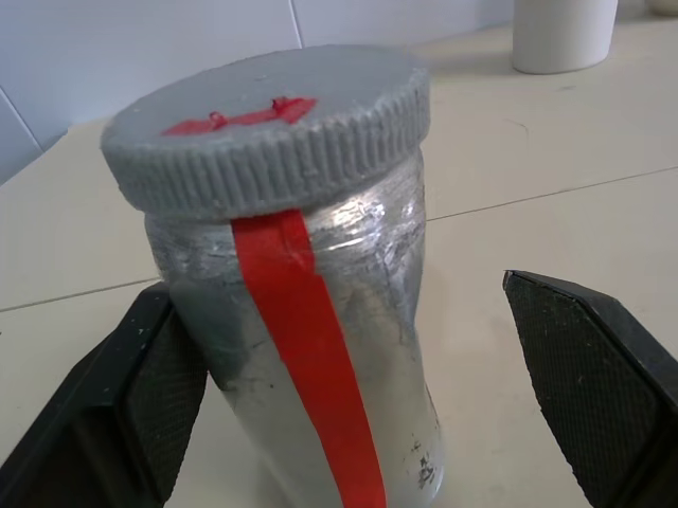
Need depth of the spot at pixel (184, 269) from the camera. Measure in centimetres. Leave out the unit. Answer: 6.3
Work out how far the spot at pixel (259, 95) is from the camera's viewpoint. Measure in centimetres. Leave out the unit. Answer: 6.5
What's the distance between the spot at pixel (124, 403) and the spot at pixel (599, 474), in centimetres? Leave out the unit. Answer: 7.5
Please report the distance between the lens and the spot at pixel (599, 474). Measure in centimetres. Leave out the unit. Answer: 6.7
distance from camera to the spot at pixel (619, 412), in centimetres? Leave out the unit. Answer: 6.3
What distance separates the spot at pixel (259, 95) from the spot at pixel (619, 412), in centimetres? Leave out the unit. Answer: 7.4
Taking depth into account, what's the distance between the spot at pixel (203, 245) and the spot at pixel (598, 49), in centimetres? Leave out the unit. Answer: 44.5
